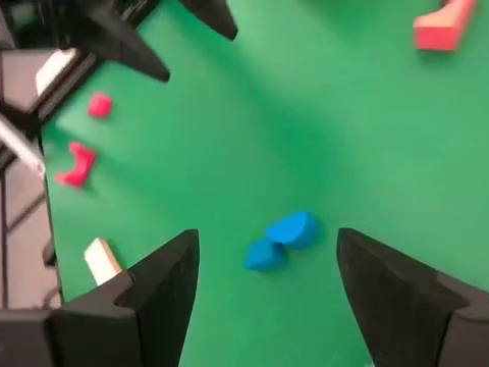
Query: Wrist camera view: which way, up or down, to aim the gripper at the red block seen at (438, 25)?
Result: up
Query: Tell me the sideways distance I'd have to cover to line up with the red block seen at (438, 25).
Result: 0.152 m to the right
Query: What's the z-distance of the red block seen at (438, 25) from the camera?
Result: 0.263 m
